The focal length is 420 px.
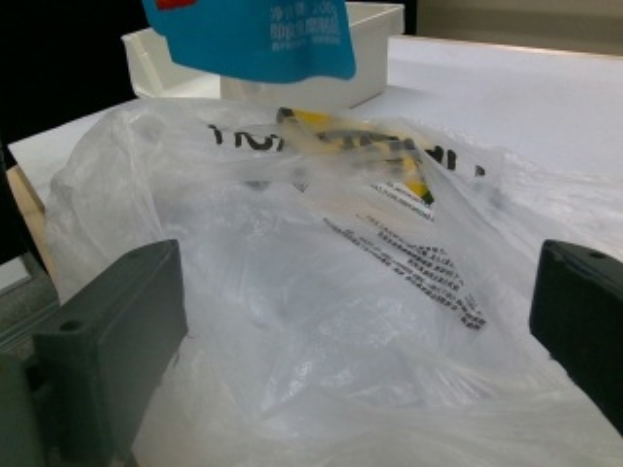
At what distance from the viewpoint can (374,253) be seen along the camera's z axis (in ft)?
0.794

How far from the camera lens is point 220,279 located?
0.245m

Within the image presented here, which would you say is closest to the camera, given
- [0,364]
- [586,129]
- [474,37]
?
[0,364]

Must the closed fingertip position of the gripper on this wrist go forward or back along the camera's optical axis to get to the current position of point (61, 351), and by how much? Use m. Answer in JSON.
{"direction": "back", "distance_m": 0.052}

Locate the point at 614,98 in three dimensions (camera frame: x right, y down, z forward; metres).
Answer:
(0.258, -0.115, 0.353)

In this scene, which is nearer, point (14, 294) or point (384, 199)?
point (384, 199)

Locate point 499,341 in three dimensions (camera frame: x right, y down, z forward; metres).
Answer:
(0.084, 0.048, 0.187)

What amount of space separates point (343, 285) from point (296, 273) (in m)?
0.029

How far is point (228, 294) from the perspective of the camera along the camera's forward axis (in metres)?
0.236

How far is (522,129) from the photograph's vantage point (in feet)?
1.109

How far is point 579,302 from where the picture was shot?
7.8 cm

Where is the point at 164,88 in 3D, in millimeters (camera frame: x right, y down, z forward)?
(-188, -185, 541)

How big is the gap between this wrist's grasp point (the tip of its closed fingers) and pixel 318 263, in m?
0.132

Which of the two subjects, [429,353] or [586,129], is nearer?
[429,353]

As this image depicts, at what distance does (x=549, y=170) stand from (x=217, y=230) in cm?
22.8

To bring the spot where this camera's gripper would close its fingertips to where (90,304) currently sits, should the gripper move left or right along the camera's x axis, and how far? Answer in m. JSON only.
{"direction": "left", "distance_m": 0.047}

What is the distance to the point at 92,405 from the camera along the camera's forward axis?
0.202 feet

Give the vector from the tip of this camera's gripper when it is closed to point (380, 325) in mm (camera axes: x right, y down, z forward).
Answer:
(23, 36, 92)

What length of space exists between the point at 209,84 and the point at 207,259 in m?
0.368

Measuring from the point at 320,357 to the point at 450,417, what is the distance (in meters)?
0.062

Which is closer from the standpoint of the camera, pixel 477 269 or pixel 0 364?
pixel 0 364

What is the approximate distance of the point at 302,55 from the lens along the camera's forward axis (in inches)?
7.73

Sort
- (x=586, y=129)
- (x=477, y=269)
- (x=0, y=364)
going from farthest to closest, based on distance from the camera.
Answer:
(x=586, y=129) > (x=477, y=269) > (x=0, y=364)

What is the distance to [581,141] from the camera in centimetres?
30.9

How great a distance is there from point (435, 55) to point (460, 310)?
41.2 centimetres

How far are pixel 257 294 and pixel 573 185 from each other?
0.210 m

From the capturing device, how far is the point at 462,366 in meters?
0.179
